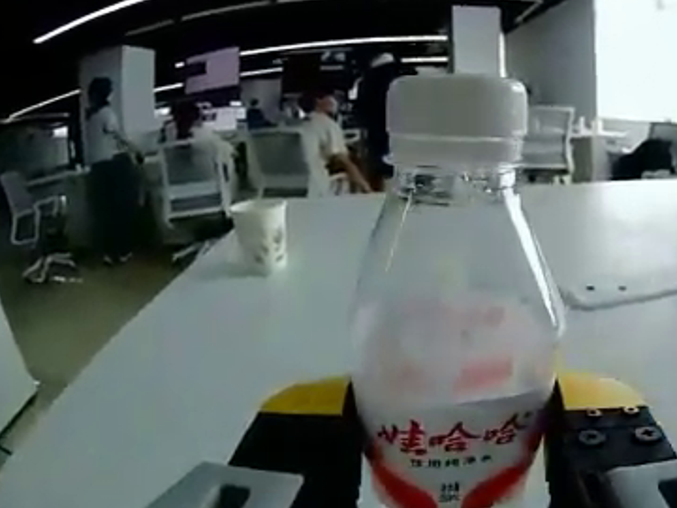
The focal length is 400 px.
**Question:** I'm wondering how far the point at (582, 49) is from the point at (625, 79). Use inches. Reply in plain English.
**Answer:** Roughly 37.2 inches in a straight line.

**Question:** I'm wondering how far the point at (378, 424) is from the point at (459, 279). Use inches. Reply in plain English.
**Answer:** Roughly 1.7 inches in a straight line.

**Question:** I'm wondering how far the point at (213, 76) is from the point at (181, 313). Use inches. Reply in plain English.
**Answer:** Roughly 119.7 inches in a straight line.

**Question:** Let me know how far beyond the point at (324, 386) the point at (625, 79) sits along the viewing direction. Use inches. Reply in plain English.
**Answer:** Roughly 109.3 inches.

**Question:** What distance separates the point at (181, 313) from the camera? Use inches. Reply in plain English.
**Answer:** About 15.8 inches from the camera.

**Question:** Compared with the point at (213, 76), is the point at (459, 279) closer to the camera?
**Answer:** Yes.

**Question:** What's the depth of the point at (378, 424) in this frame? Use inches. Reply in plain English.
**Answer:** 3.6 inches, roughly.

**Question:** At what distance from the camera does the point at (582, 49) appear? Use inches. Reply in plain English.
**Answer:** I'd estimate 139.5 inches.

